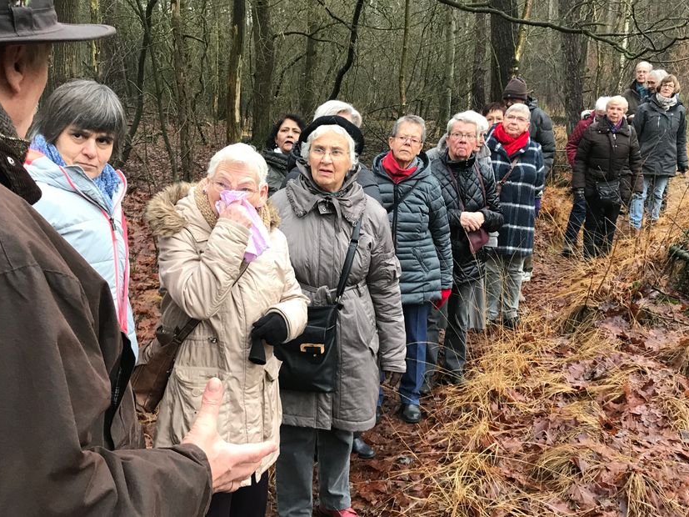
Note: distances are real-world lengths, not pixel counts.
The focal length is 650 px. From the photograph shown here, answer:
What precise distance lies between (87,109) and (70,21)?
10.5 feet

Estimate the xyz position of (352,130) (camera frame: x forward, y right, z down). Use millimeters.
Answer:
(3796, 47, -744)

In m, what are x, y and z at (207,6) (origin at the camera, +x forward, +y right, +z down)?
(10.15, -2.16, -3.95)

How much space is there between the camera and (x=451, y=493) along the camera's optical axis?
12.5ft

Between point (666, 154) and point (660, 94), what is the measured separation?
84 centimetres

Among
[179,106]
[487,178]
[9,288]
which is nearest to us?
[9,288]

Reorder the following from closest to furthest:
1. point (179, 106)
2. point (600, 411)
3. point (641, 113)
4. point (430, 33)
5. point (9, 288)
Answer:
point (9, 288)
point (600, 411)
point (179, 106)
point (641, 113)
point (430, 33)

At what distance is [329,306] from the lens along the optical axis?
3330 millimetres

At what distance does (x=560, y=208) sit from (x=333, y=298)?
7092 millimetres

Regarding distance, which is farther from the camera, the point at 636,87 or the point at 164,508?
the point at 636,87

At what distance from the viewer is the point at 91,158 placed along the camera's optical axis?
2.71m

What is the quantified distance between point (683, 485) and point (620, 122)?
17.2 ft

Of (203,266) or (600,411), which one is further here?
(600,411)

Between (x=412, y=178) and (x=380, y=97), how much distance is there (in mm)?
7740

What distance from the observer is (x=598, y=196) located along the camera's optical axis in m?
7.90

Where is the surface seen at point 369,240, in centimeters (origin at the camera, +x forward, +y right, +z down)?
(358, 14, -10)

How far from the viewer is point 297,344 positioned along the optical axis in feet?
10.6

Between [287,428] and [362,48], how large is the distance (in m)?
9.75

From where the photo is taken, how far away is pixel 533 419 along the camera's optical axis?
174 inches

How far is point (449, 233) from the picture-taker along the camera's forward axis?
16.2 feet

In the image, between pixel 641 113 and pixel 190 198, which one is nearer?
pixel 190 198

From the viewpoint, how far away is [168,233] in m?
2.80

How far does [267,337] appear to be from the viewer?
274 cm
